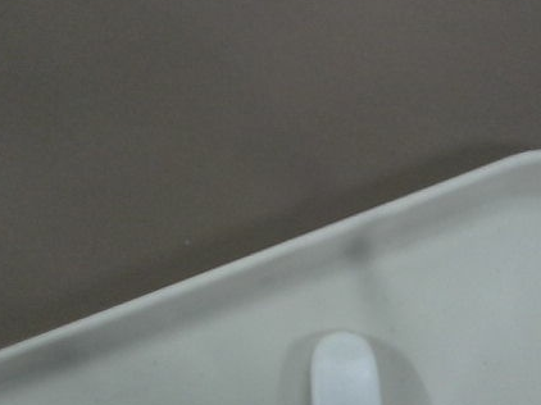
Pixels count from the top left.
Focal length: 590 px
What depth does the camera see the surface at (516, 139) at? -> 0.157 meters
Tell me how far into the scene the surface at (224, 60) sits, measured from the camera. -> 0.165 meters
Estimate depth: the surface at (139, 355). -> 0.162 meters
